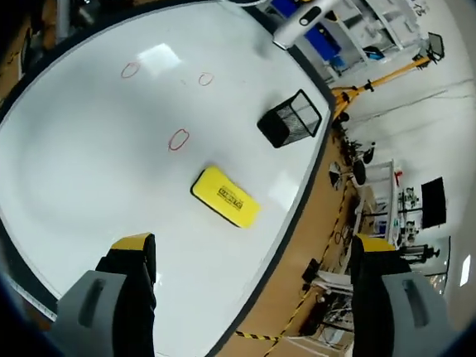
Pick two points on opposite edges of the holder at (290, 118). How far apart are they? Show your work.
Physical span ≈ 12.1 cm
Edge pixels: (267, 139), (315, 107)
Apparent span = √((315 - 267)² + (139 - 107)²) = 58 px
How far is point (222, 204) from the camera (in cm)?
24.7
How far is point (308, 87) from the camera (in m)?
0.548
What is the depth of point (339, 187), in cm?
207.9
